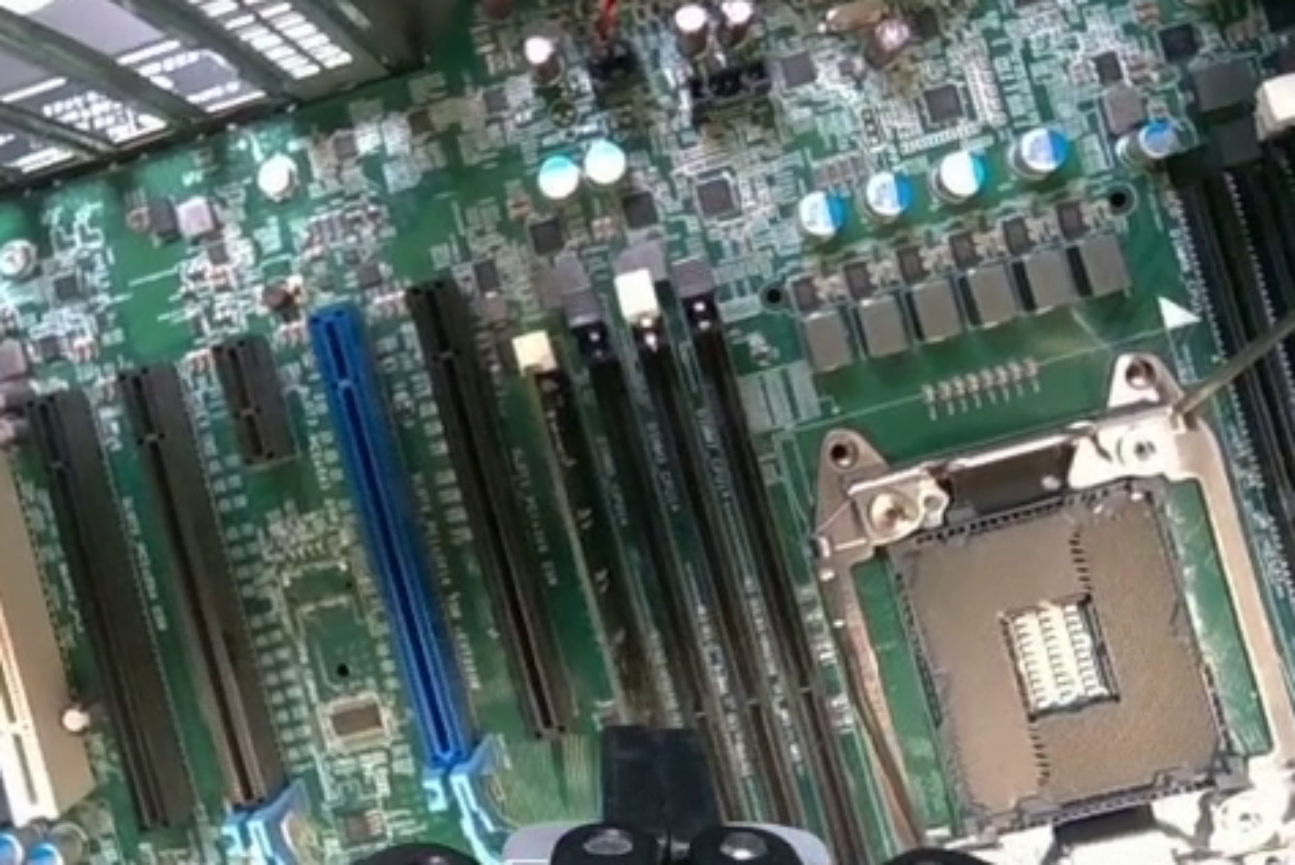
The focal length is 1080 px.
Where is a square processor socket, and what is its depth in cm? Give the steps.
Pixel: (1048, 615)
Endpoints: (1019, 511), (1103, 808)
Size in pixels = √((1103 − 1019)² + (808 − 511)²) = 309 px
True size ≈ 5.8 cm
Distance = focal length × true size / size in pixels = 1080 × 5.8 / 309 = 20.3 cm
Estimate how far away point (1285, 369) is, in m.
0.20
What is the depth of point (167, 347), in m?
0.22
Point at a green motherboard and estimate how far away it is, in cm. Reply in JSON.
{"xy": [388, 230], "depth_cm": 21.6}
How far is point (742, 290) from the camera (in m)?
0.21
